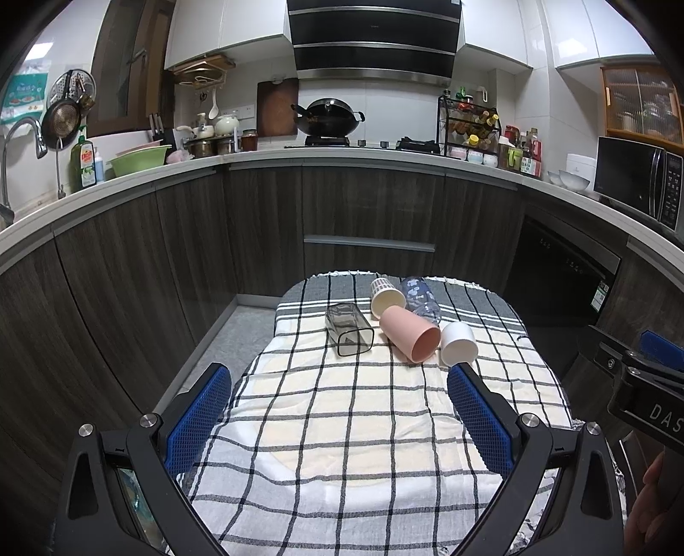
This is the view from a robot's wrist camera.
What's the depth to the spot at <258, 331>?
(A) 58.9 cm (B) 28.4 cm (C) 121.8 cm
C
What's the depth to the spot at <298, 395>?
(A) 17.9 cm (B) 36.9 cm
B
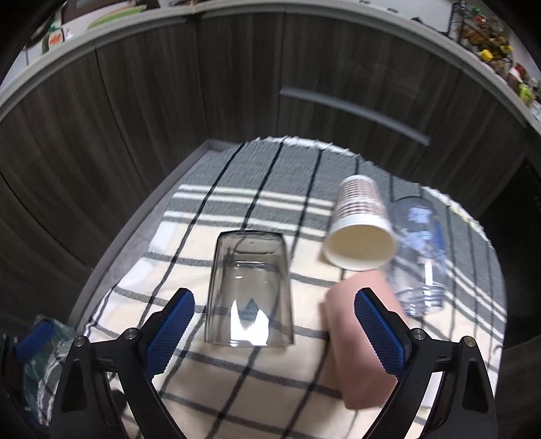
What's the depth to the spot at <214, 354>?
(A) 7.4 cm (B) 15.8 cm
B
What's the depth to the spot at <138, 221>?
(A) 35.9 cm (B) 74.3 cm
B
